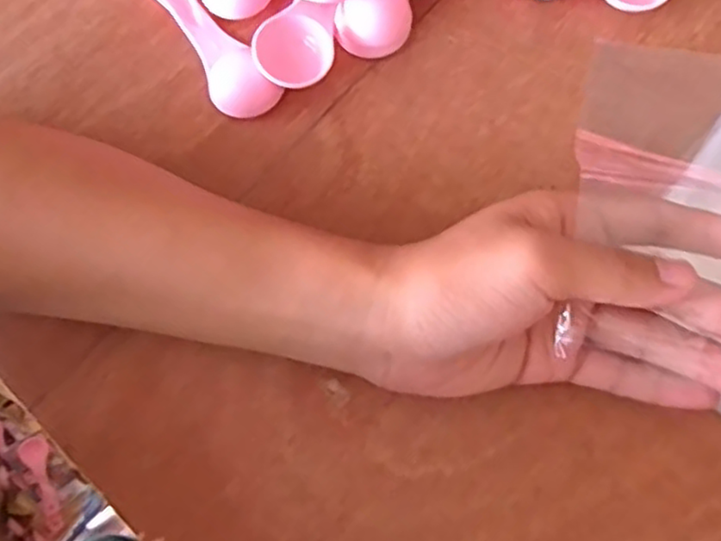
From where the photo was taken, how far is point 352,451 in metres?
0.290

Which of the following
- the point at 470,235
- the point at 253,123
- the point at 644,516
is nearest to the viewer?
the point at 470,235

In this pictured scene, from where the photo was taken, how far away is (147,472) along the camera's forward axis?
289 millimetres

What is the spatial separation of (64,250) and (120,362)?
0.226 ft

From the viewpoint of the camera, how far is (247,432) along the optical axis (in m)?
0.293

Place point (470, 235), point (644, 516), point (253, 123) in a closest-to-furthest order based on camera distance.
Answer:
point (470, 235) < point (644, 516) < point (253, 123)

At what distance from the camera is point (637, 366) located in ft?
0.874

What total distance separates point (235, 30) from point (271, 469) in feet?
0.676

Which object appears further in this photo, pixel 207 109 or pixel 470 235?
pixel 207 109

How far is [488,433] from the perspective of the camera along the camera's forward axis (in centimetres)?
28.9

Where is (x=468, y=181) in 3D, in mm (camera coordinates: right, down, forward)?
(49, -41, 312)

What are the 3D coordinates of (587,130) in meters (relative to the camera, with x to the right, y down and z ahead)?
(0.104, -0.065, 0.313)

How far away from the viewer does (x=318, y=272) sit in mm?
249

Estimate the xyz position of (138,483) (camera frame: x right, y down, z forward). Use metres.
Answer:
(-0.090, 0.085, 0.288)

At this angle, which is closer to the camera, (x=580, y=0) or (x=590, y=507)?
(x=590, y=507)

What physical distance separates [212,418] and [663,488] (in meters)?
0.183

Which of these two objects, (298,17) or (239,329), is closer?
(239,329)

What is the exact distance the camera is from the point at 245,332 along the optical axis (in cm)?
26.4

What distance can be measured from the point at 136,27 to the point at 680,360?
0.937 feet

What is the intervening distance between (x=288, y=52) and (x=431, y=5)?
0.079 meters

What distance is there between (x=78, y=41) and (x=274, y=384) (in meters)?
0.199

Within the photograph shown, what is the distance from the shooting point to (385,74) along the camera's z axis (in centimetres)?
32.5

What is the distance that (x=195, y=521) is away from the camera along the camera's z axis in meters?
0.284
